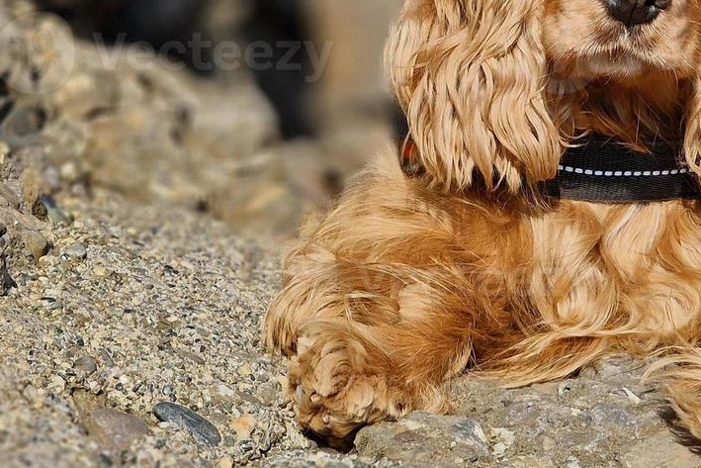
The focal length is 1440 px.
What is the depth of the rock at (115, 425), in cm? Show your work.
Opposite edges: (81, 413), (146, 435)
True size ≈ 14.3 cm
Size in the image = sqrt((146 - 81)^2 + (435 - 413)^2) = 69 px
Distance = focal length * true size / size in the image = 1440 * 14.3 / 69 = 298.4 cm
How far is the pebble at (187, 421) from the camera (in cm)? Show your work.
Opposite edges: (154, 404), (221, 441)
True size ≈ 16.6 cm
Size in the image = sqrt((221 - 154)^2 + (441 - 404)^2) = 77 px
Distance = focal length * true size / size in the image = 1440 * 16.6 / 77 = 310.4 cm
